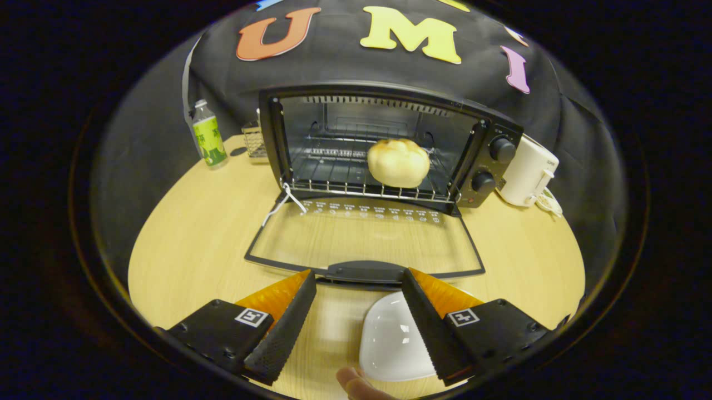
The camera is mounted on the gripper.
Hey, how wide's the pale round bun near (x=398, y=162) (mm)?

Probably around 70 mm.

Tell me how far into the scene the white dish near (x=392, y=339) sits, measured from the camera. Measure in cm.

Approximately 13.2 cm.

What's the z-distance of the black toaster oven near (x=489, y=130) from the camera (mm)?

I'd say 155 mm.

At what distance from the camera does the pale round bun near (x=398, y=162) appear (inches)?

Its depth is about 7.2 in.

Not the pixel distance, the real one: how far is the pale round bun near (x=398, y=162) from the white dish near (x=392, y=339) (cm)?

Close to 21.0 cm.

